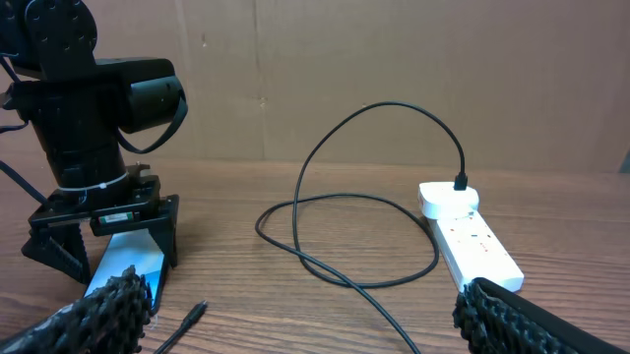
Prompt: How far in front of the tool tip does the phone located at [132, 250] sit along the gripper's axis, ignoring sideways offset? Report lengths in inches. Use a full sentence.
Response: In the pointing direction, the distance still to close between the jaws and the phone located at [132, 250] is 8.5in.

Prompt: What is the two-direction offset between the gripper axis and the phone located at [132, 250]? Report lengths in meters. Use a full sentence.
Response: To center the phone located at [132, 250] on the tool axis, the gripper moves 0.203m to the left and 0.152m down.

